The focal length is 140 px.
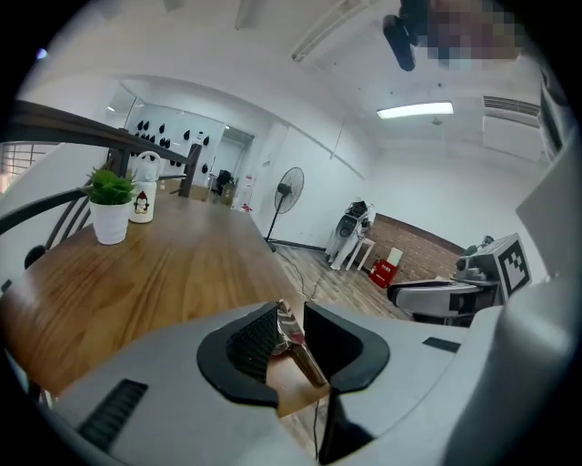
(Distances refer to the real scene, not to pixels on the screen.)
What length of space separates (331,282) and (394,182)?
276.4 centimetres

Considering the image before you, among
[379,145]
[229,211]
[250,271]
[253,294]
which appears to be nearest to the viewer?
[253,294]

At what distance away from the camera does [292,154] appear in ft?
7.34

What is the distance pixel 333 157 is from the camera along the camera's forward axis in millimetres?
2564

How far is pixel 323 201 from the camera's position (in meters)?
2.87

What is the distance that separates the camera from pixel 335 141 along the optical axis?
2.43 m

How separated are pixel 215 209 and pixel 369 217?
2.55 metres

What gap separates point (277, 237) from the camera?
2.74 metres

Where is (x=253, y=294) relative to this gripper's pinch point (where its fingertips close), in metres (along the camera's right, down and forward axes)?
(-0.089, 0.077, 0.163)

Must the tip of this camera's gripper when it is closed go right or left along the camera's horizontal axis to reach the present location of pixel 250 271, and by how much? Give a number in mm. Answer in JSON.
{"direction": "left", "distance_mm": 115}

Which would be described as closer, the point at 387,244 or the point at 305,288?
the point at 305,288

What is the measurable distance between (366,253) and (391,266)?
2.082 ft

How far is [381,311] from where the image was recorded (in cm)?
163.6

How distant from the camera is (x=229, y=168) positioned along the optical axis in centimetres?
645.4

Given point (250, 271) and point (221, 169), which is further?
point (221, 169)

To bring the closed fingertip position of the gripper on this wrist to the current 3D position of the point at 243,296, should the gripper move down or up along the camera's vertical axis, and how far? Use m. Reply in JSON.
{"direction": "down", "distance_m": 0.075}

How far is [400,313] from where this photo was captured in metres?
1.68

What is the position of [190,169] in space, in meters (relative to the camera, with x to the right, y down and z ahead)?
(-1.435, -0.911, 1.589)

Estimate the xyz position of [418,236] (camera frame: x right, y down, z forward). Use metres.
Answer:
(2.632, 0.055, 2.219)

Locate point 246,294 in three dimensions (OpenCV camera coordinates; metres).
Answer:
(-0.092, 0.127, 0.265)

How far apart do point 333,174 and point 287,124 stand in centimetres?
135.1

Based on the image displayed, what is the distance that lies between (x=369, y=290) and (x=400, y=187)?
2397 millimetres

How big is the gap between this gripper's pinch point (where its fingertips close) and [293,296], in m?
0.23

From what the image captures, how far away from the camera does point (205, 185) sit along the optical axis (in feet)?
10.96

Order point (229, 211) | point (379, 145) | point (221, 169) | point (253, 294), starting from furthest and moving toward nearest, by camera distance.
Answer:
point (221, 169)
point (379, 145)
point (229, 211)
point (253, 294)

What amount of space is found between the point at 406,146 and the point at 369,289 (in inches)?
132.09

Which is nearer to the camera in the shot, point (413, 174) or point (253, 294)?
point (253, 294)
